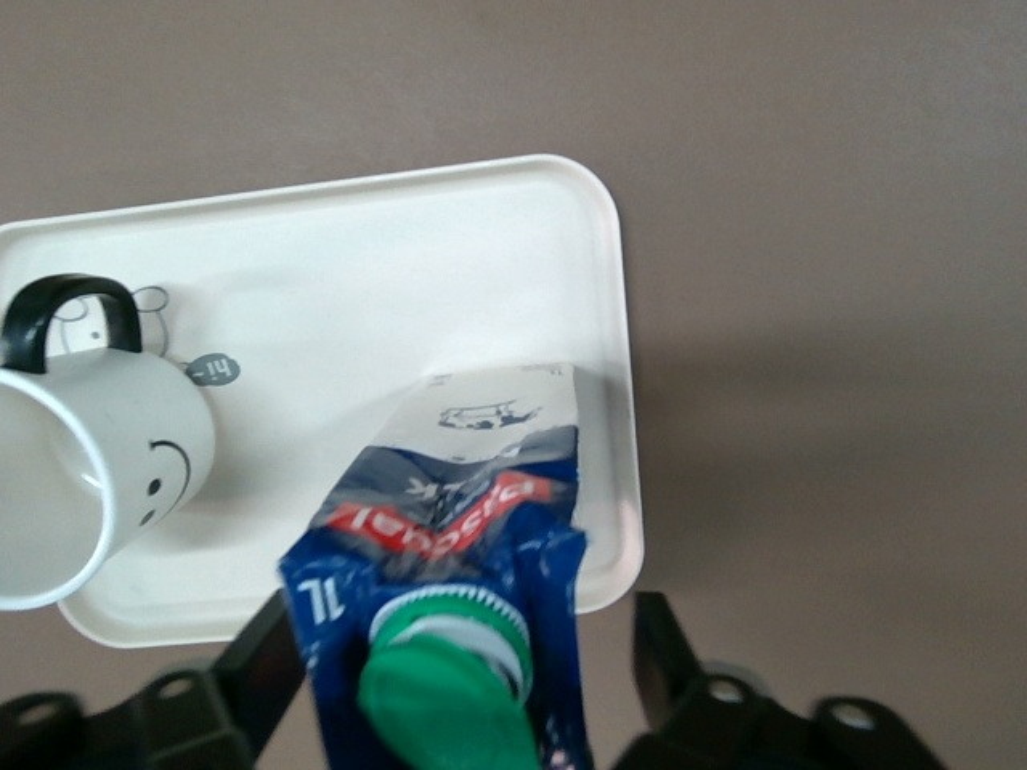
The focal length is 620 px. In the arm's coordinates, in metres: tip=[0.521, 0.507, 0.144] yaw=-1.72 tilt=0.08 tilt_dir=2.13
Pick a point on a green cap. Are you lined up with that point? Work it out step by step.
Green cap: pixel (450, 682)
Where the gripper would land: (511, 458)
Offset right in the image ≈ 0.003 m
Offset up in the image ≈ 0.020 m, after correcting for the viewing angle (in raw pixels, the point is below the landing spot)
Image right, in the arm's axes = (cos(yaw), sin(yaw)) = (cos(-1.72), sin(-1.72)) = (-0.149, -0.989)
Image up, in the arm's axes = (-sin(yaw), cos(yaw)) = (0.989, -0.149)
Move = offset right * image right + offset up * image up = 0.003 * (-0.149, -0.989) + 0.020 * (0.989, -0.149) = (0.019, -0.006) m
New position = tip + move = (0.521, 0.507) + (0.019, -0.006) = (0.540, 0.501) m
Distance to move = sqrt(0.019^2 + (-0.006)^2) = 0.01992 m
Lined up (within 0.02 m)? 0.01992 < 0.02, so yes
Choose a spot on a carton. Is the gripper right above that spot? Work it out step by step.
Carton: pixel (456, 530)
Where the gripper would land: (511, 458)
Offset right in the image ≈ 0.001 m
Offset up in the image ≈ 0.038 m, after correcting for the viewing angle (in raw pixels, the point is below the landing spot)
Image right, in the arm's axes = (cos(yaw), sin(yaw)) = (cos(-1.72), sin(-1.72)) = (-0.149, -0.989)
Image up, in the arm's axes = (-sin(yaw), cos(yaw)) = (0.989, -0.149)
Move = offset right * image right + offset up * image up = 0.001 * (-0.149, -0.989) + 0.038 * (0.989, -0.149) = (0.037, -0.007) m
New position = tip + move = (0.521, 0.507) + (0.037, -0.007) = (0.558, 0.500) m
Distance to move = sqrt(0.037^2 + (-0.007)^2) = 0.038 m
Lined up (within 0.02 m)? 0.038 >= 0.02, so no
